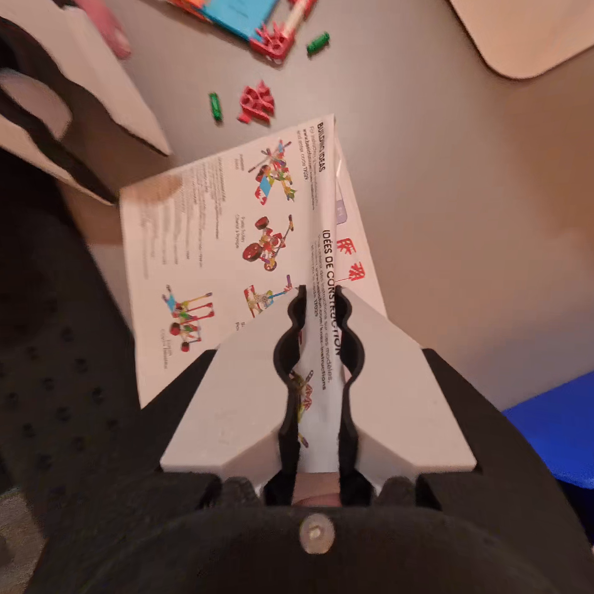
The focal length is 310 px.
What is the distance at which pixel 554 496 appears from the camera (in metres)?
0.05

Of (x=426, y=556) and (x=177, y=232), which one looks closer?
(x=426, y=556)

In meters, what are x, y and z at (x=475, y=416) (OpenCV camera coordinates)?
(0.043, 0.029, 0.069)

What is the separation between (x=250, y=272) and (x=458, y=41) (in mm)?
224

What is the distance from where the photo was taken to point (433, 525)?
46 mm

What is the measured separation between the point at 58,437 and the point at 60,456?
0.01 metres

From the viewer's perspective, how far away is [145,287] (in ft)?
0.73

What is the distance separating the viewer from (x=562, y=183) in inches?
8.35

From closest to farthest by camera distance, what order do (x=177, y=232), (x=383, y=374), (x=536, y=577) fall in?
(x=536, y=577) → (x=383, y=374) → (x=177, y=232)

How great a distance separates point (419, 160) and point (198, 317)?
7.38 inches

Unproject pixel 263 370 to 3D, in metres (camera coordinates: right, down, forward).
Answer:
(-0.009, 0.021, 0.086)

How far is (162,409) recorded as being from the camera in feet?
0.25

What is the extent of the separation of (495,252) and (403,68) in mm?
147

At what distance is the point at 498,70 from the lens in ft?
0.73

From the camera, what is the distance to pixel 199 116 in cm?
23.7

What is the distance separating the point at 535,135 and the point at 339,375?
228 millimetres

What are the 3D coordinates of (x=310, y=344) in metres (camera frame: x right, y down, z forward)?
(0.007, 0.023, 0.146)

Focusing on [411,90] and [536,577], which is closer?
[536,577]

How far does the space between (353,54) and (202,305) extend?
20.8cm

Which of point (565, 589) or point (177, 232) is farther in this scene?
point (177, 232)

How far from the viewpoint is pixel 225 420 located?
0.07 metres

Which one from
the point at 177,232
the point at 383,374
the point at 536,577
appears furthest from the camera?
the point at 177,232

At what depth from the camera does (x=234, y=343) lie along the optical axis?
0.10 meters
